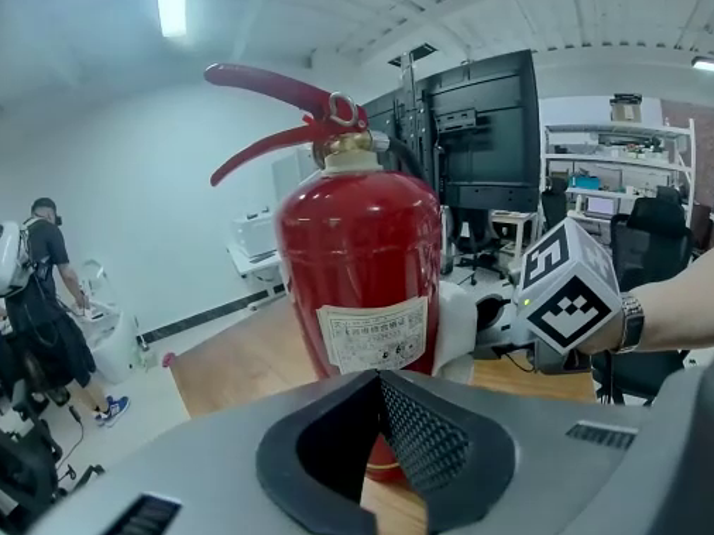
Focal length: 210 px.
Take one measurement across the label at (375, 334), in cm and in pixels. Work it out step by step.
Physical size ≈ 7.2 cm
Edge pixels: (323, 340), (426, 330)
Apparent size = sqrt((426 - 323)^2 + (340 - 330)^2) = 103 px
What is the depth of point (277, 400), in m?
0.076
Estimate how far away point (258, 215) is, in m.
1.354
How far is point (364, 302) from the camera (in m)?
0.124
